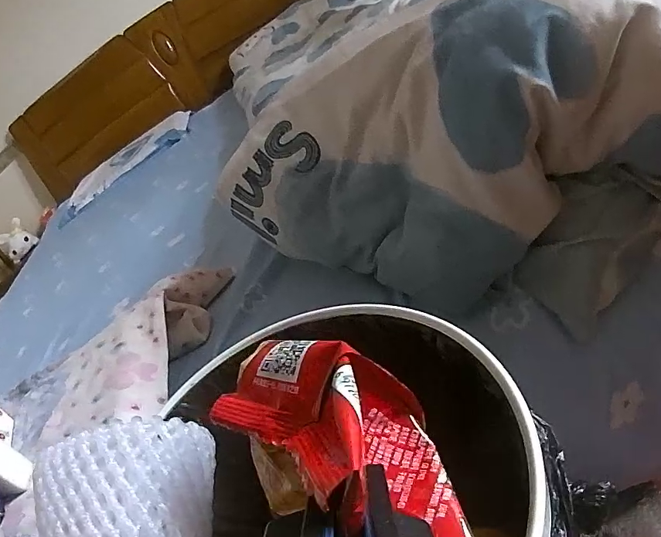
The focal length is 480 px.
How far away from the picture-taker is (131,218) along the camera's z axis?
113.9cm

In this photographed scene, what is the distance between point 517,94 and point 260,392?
0.223 meters

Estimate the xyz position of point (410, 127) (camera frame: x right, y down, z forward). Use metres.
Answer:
(0.052, -0.096, 0.307)

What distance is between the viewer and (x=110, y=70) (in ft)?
6.405

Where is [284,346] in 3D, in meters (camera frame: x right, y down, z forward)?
(-0.013, 0.022, 0.132)

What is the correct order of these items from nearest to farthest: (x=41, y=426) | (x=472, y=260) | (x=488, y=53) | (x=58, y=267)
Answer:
1. (x=488, y=53)
2. (x=472, y=260)
3. (x=41, y=426)
4. (x=58, y=267)

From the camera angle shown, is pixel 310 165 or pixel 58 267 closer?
pixel 310 165

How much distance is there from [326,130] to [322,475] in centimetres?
29.5

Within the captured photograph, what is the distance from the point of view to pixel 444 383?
20.0cm

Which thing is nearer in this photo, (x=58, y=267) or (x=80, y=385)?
(x=80, y=385)

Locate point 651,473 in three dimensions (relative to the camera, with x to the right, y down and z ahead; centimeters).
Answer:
(32.8, 19.2, 36.9)

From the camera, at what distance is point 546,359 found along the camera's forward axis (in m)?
0.328

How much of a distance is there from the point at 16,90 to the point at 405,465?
8.600 feet

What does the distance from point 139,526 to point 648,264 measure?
1.245 ft

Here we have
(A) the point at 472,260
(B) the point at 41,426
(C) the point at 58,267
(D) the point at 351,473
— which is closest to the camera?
(D) the point at 351,473

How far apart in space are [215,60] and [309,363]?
219.8cm

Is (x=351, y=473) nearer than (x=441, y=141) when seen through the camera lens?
Yes

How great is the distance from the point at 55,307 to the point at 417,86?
3.111 ft

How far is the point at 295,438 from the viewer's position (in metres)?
0.110

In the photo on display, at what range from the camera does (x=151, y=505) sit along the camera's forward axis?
137mm

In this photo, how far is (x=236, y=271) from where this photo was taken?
1.848ft

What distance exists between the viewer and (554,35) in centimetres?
24.0

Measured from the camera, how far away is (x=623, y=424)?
330 mm
